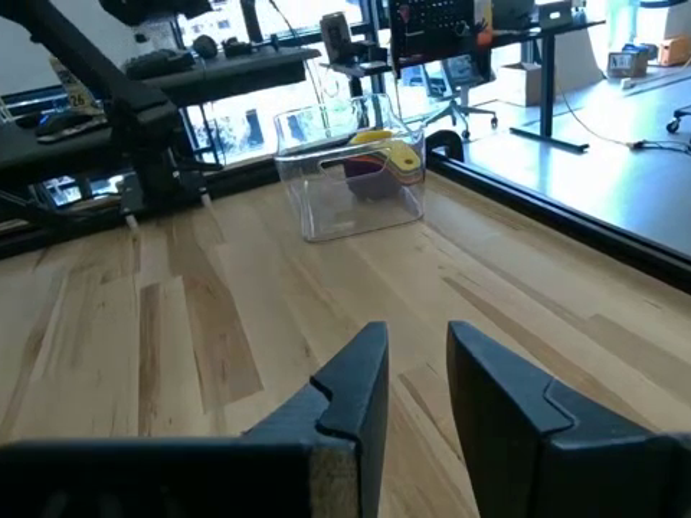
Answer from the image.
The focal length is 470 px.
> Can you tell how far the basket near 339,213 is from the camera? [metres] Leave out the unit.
0.548
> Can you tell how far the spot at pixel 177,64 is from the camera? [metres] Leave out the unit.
1.048
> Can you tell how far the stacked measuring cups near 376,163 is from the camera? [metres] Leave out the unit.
0.526
